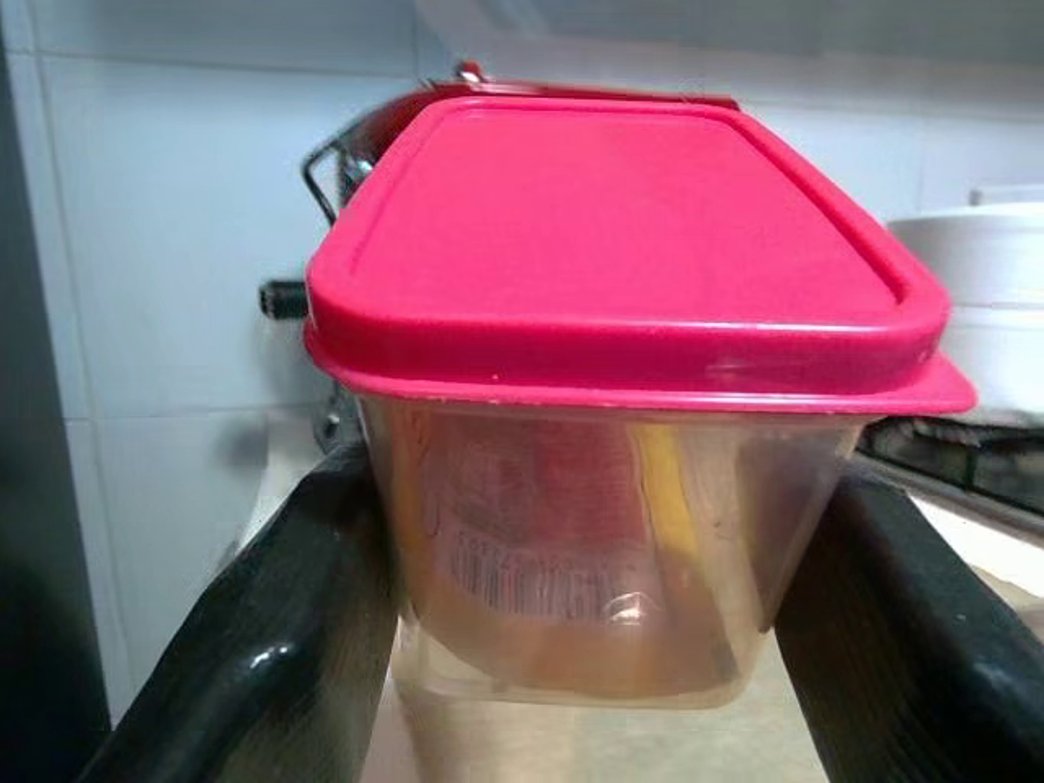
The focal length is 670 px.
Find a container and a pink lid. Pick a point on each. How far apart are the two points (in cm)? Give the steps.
Container: pixel (617, 333), depth ≈ 5.5 cm
Pink lid: pixel (545, 252), depth ≈ 6.9 cm
Offset in the image plane ≈ 1.1 cm
Depth offset = 6.9 - 5.5 = 1.4 cm
Straight-line distance = √(offset in the image plane² + depth offset²) = √(1.1² + 1.4²) = 1.8 cm
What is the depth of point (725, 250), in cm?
7.0
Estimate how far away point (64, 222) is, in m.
0.498
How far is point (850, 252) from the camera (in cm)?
7.2
